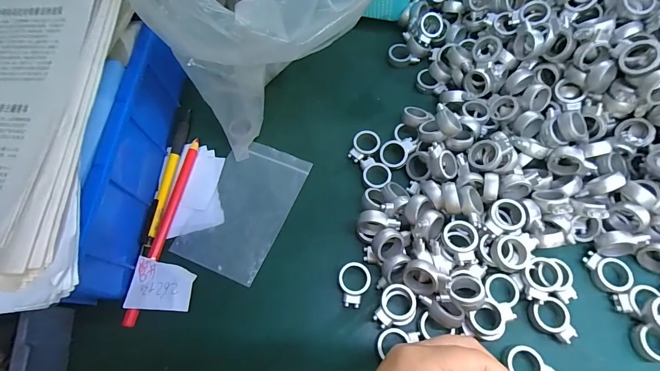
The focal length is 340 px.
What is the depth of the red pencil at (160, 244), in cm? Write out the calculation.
Edges: (197, 138), (127, 328)
Real size parallel to the image plane: about 17.6 cm
Size in the image = sqrt((197 - 127)^2 + (328 - 138)^2) = 202 px
Depth = focal length * real size / size in the image = 340 * 17.6 / 202 = 29.6 cm
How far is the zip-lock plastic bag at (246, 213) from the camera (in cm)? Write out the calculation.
Edges: (273, 147), (209, 269)
Real size parallel to the image plane: about 12.4 cm
Size in the image = sqrt((273 - 209)^2 + (269 - 147)^2) = 138 px
Depth = focal length * real size / size in the image = 340 * 12.4 / 138 = 30.6 cm
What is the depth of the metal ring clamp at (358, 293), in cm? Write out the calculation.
Edges: (355, 261), (355, 308)
Real size parallel to the image plane: about 3.7 cm
Size in the image = 308 - 261 = 47 px
Depth = focal length * real size / size in the image = 340 * 3.7 / 47 = 26.8 cm
